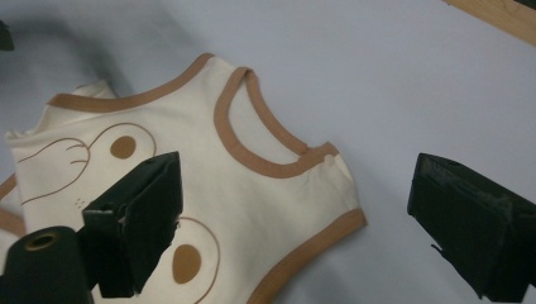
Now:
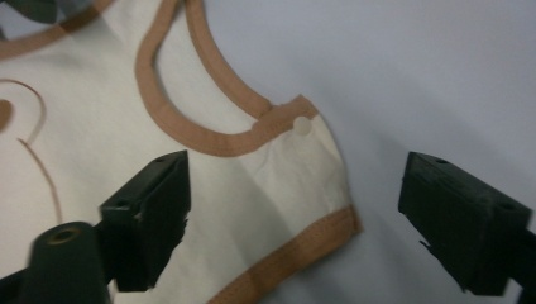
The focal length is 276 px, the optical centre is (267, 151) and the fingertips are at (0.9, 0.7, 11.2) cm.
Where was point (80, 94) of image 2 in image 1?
[178, 134]
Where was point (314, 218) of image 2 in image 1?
[340, 213]
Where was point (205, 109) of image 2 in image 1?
[264, 148]
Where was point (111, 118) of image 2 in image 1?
[201, 151]
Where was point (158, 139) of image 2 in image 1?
[234, 166]
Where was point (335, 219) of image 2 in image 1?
[352, 214]
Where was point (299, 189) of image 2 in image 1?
[330, 197]
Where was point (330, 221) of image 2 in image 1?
[349, 215]
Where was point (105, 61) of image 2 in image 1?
[193, 113]
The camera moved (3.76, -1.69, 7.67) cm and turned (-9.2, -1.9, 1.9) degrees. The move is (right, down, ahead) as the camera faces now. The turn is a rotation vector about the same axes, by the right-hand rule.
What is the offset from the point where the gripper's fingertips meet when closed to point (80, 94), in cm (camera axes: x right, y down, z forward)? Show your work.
Same point in image 1: (178, 134)
Lens distortion: small
Corrected for the turn = (178, 134) rotated by (9.2, 1.9, -1.9) degrees = (185, 92)
Disparity in x = 185 - 80 = 105 px
Pixels from centre = 185 - 267 = -82 px
Depth = (focal length * move right - pixels from centre * move ahead) / disparity = (276 * 3.76 - (-82) * 7.67) / 105 = (1037.76 - (-628.94)) / 105 = 1666.7 / 105 = 15.9 cm
Right of the camera = (x - centre x) * depth / focal length = (80 - 267) * 15.9 / 276 = -10.8 cm
Down from the camera = (y - centre y) * depth / focal length = (94 - 151) * 15.9 / 276 = -3.3 cm
Offset = (right, down, depth) - fingertips = (-10.8, -3.3, 15.9) - (0.9, 0.7, 11.2) = (-11.7, -4.0, 4.7) cm
Is that point where the fingertips would close? no
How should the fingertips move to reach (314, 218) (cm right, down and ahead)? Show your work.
Same point in image 1: (340, 213)
Lens distortion: small
Corrected for the turn = (340, 213) rotated by (9.2, 1.9, -1.9) degrees = (349, 166)
Disparity in y = 166 - 218 = -52 px
Pixels from centre = 166 - 151 = 15 px
Depth = (focal length * move down - pixels from centre * move ahead) / disparity = (276 * (-1.69) - 15 * 7.67) / (-52) = (-466.44 - 115.05) / (-52) = -581.49 / (-52) = 11.2 cm
Right of the camera = (x - centre x) * depth / focal length = (314 - 267) * 11.2 / 276 = 1.9 cm
Down from the camera = (y - centre y) * depth / focal length = (218 - 151) * 11.2 / 276 = 2.7 cm
Offset = (right, down, depth) - fingertips = (1.9, 2.7, 11.2) - (0.9, 0.7, 11.2) = (1.0, 2.0, 0.0) cm
Is that point where the fingertips would close? no
